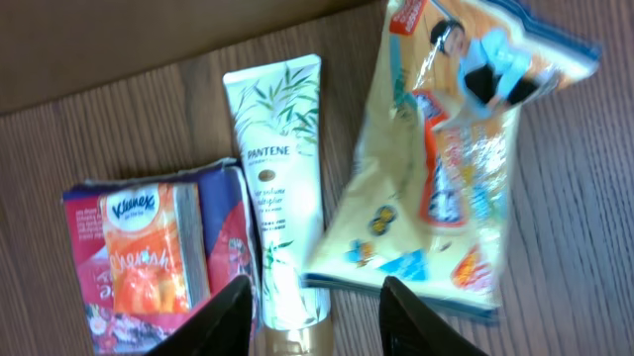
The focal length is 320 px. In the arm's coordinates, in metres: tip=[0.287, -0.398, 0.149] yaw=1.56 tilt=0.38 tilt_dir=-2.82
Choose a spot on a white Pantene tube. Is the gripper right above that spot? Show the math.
White Pantene tube: at (277, 169)
Spot straight below the gripper: (340, 210)
Offset right in the picture ≈ -0.040 m
Offset up in the picture ≈ 0.031 m
Picture right, in the arm's axes = (cos(yaw), sin(yaw)) = (cos(1.56), sin(1.56)) = (0.011, 1.000)
Picture up, in the arm's axes = (-sin(yaw), cos(yaw)) = (-1.000, 0.011)
Move = offset right · picture right + offset up · picture up = -0.040 · (0.011, 1.000) + 0.031 · (-1.000, 0.011) = (-0.031, -0.040) m
Goal = tip + move = (0.287, -0.398) + (-0.031, -0.040) = (0.256, -0.438) m
Distance to move = √((-0.031)² + (-0.040)²) = 0.051 m
Lined up (within 0.02 m)? 0.051 ≥ 0.02, so no
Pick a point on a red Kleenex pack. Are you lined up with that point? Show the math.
Red Kleenex pack: at (149, 246)
Spot straight below the gripper: (340, 210)
Offset right in the picture ≈ -0.112 m
Offset up in the picture ≈ -0.015 m
Picture right, in the arm's axes = (cos(yaw), sin(yaw)) = (cos(1.56), sin(1.56)) = (0.011, 1.000)
Picture up, in the arm's axes = (-sin(yaw), cos(yaw)) = (-1.000, 0.011)
Move = offset right · picture right + offset up · picture up = -0.112 · (0.011, 1.000) + (-0.015) · (-1.000, 0.011) = (0.014, -0.112) m
Goal = tip + move = (0.287, -0.398) + (0.014, -0.112) = (0.301, -0.510) m
Distance to move = √(0.014² + (-0.112)²) = 0.113 m
Lined up (within 0.02 m)? 0.113 ≥ 0.02, so no
